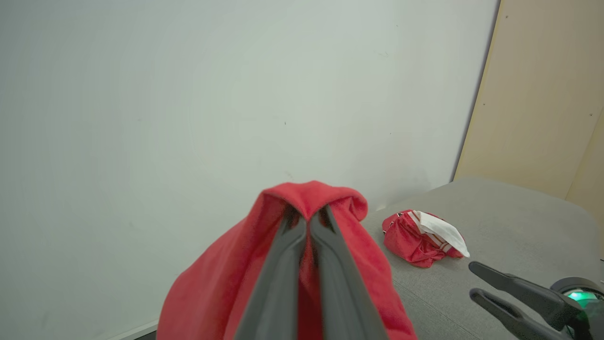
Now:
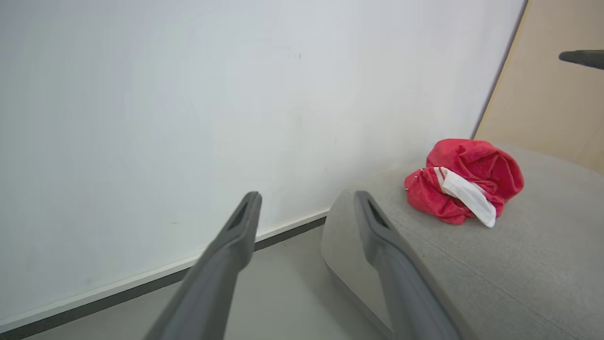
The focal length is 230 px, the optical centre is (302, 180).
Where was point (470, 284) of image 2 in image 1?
[436, 324]
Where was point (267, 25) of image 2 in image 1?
[256, 101]
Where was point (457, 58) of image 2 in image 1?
[428, 106]
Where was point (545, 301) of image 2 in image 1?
[500, 337]
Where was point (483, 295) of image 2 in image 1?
[448, 334]
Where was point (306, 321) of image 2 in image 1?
out of view
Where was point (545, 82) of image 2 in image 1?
[511, 121]
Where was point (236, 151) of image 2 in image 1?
[231, 204]
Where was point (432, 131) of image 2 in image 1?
[413, 169]
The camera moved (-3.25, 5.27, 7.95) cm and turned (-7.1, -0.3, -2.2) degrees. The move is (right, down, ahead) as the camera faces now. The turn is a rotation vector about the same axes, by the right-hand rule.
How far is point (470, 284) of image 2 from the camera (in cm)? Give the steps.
Same point in image 1: (436, 324)
Lens distortion: small
Without the rotation = (436, 324) rotated by (7.1, 0.3, 2.2) degrees = (424, 292)
Parallax in x = 424 - 470 = -46 px
Pixels from centre = 424 - 302 = 122 px
Depth = (focal length * move right - pixels from centre * move ahead) / parallax = (230 * (-3.25) - 122 * 7.95) / (-46) = (-747.5 - 969.9) / (-46) = -1717.4 / (-46) = 37.3 cm
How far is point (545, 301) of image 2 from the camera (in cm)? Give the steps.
Same point in image 1: (500, 337)
Lens distortion: too large to triangulate
Depth ≈ 31.6 cm
